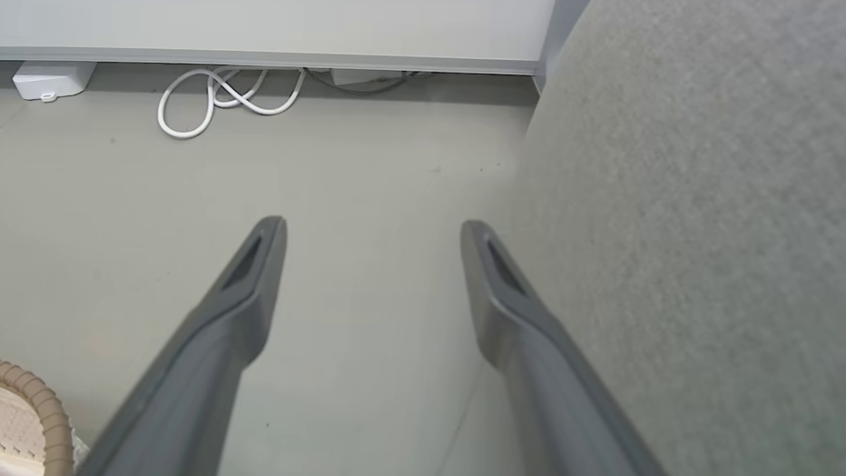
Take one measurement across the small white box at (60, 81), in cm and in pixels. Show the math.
Actual size ≈ 10.0 cm
Edge pixels: (14, 80), (87, 82)
Apparent size = √((87 − 14)² + (82 − 80)²) = 73 px
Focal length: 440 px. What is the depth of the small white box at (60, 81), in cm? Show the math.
Distance = focal length × actual size ÷ apparent size = 440 × 10.0 ÷ 73 = 60.3 cm
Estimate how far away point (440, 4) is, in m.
0.518
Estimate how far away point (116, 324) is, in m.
0.404
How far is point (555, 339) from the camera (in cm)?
7.3
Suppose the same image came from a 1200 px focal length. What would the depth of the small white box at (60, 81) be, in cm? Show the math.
Distance = focal length × actual size ÷ apparent size = 1200 × 10.0 ÷ 73 = 164.4 cm
